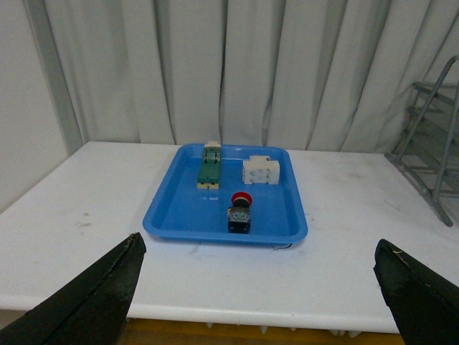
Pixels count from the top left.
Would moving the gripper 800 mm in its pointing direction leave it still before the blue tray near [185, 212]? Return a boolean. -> false
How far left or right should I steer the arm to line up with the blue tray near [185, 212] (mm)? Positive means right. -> -89
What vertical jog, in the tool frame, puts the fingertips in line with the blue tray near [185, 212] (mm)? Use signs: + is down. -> 253
